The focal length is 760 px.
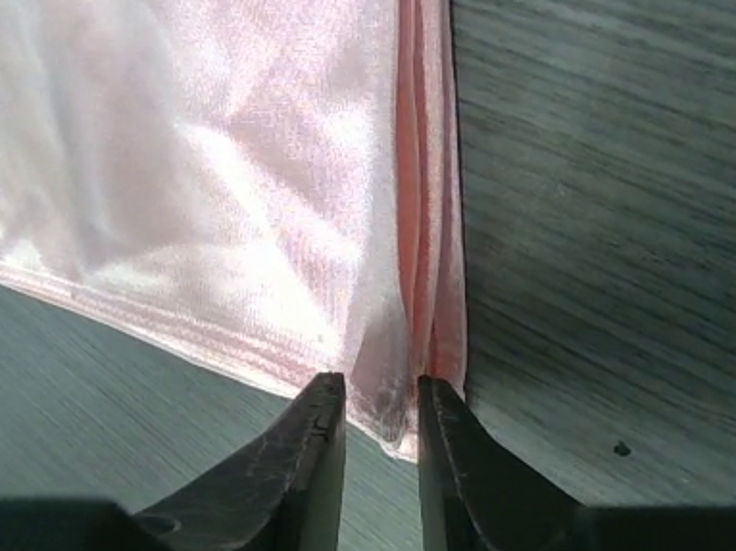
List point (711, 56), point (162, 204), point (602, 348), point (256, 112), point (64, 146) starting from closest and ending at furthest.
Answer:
1. point (711, 56)
2. point (602, 348)
3. point (256, 112)
4. point (162, 204)
5. point (64, 146)

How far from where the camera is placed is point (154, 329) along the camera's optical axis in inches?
8.51

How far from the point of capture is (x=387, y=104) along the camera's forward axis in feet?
0.442

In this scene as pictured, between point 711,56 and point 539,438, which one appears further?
point 539,438

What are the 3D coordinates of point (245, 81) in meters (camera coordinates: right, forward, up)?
(-0.025, 0.157, 0.040)

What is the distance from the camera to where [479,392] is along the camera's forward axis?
152 millimetres

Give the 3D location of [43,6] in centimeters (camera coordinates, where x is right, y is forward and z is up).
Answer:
(-8.4, 19.9, 6.9)

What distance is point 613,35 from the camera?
110 mm

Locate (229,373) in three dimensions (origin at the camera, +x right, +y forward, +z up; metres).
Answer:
(-0.037, 0.200, -0.026)

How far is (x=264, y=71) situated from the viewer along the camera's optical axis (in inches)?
6.03

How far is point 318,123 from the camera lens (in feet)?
0.484

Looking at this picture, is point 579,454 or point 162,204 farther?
point 162,204

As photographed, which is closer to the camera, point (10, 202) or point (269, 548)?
point (269, 548)

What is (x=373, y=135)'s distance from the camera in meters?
0.139

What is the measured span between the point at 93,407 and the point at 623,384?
0.210 metres

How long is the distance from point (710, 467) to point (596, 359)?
2.6cm

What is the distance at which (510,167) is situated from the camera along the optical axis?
5.10 inches

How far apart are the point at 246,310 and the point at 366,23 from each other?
0.259ft

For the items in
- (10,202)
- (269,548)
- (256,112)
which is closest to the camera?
(269,548)

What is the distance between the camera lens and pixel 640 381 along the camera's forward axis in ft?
0.416

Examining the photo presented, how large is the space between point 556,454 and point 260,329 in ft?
0.253

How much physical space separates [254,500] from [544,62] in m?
0.080

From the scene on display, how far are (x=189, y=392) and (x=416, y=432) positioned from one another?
92 millimetres
